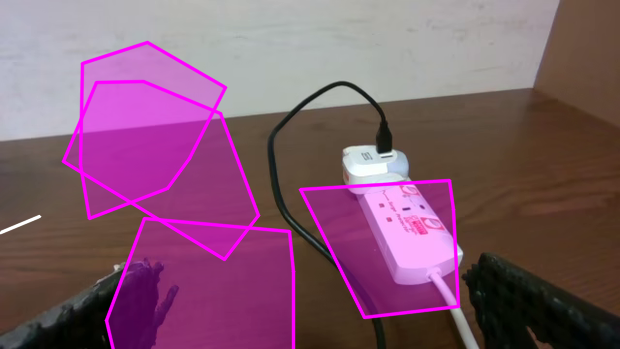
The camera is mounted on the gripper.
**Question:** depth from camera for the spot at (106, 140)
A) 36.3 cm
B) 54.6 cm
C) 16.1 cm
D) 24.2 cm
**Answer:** B)

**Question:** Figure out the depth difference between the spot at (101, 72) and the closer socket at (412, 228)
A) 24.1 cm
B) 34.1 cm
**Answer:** A)

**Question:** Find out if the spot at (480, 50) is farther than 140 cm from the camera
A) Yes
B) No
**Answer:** B)

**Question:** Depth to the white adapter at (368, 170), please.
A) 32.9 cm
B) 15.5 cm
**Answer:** A)

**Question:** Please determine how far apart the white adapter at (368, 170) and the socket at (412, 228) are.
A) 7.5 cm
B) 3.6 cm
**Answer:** A)

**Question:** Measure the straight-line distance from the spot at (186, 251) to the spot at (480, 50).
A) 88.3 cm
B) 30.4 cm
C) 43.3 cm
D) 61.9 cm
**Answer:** D)

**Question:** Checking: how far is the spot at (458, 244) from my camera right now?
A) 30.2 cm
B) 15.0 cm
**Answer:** A)

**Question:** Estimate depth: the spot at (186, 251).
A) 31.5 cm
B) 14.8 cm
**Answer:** A)

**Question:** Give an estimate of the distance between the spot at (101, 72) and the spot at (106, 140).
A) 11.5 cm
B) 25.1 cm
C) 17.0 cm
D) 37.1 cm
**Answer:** A)

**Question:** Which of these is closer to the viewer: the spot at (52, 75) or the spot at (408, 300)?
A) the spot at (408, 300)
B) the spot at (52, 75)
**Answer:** A)

